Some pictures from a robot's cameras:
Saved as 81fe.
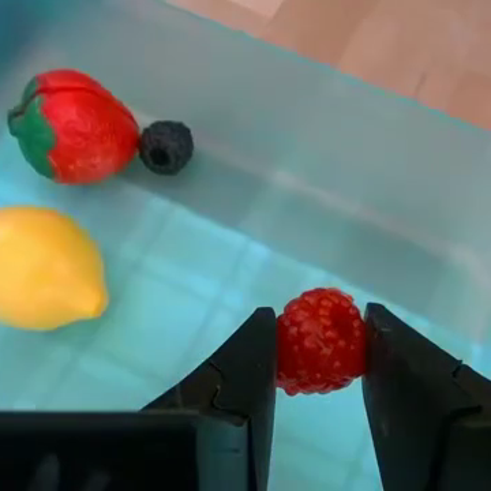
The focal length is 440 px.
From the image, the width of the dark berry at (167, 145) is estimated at 2.3 cm.
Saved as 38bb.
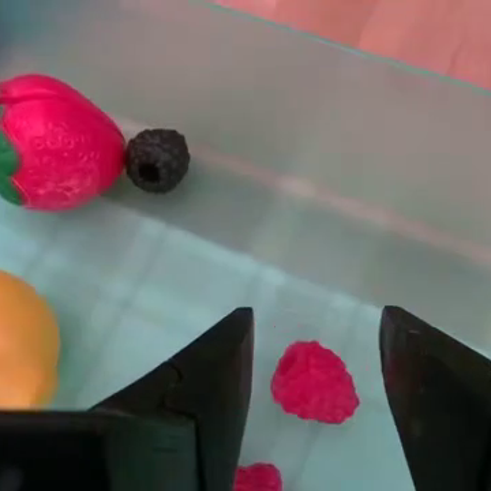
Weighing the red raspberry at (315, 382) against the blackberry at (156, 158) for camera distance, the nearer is the red raspberry.
